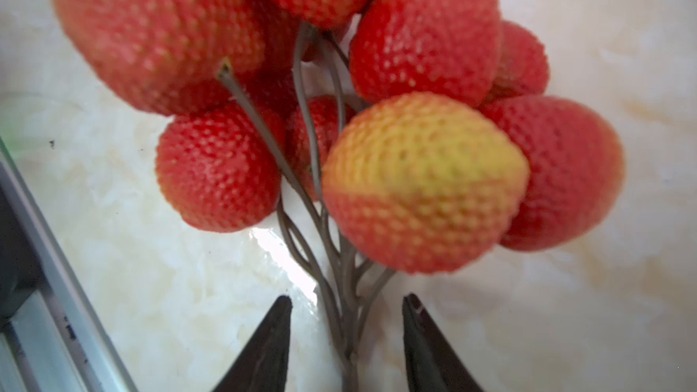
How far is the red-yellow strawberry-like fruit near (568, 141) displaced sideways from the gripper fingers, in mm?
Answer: 48 mm to the right to line up with the red-yellow strawberry-like fruit near (568, 141).
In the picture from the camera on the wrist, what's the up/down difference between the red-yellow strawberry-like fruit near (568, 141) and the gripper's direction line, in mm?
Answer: About 65 mm up.
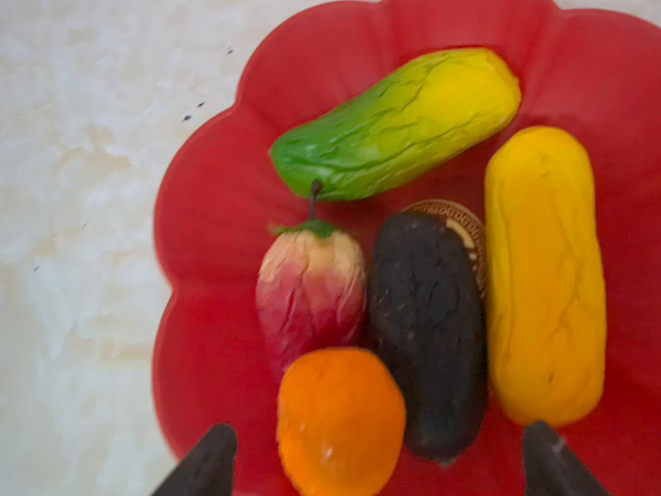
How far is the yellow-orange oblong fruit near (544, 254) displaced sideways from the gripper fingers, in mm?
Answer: 70 mm to the right to line up with the yellow-orange oblong fruit near (544, 254).
